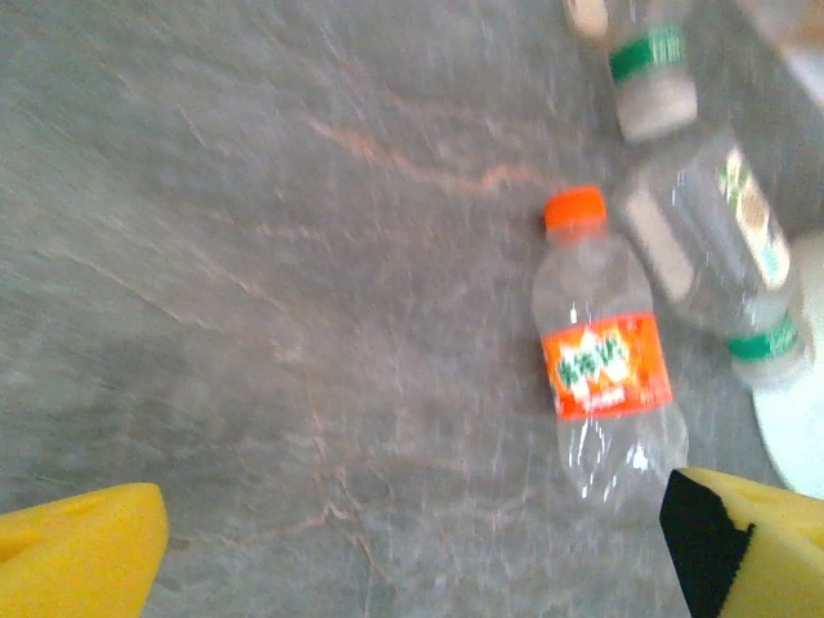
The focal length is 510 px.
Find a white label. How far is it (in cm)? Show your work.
Location: (762, 232)
Edge pixels: (727, 158), (785, 282)
Apparent span = √((785 − 727)² + (282 − 158)²) = 137 px
Actual span ≈ 7.8 cm
Depth = focal length × actual span / apparent span = 510 × 7.8 / 137 = 29.0 cm
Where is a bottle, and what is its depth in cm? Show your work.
Location: (622, 430)
Edge pixels: (547, 366), (660, 343)
Apparent span = √((660 − 547)² + (366 − 343)²) = 115 px
Actual span ≈ 5.2 cm
Depth = focal length × actual span / apparent span = 510 × 5.2 / 115 = 23.1 cm
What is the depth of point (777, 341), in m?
0.296
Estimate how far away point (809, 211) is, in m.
0.418
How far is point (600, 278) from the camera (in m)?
0.238
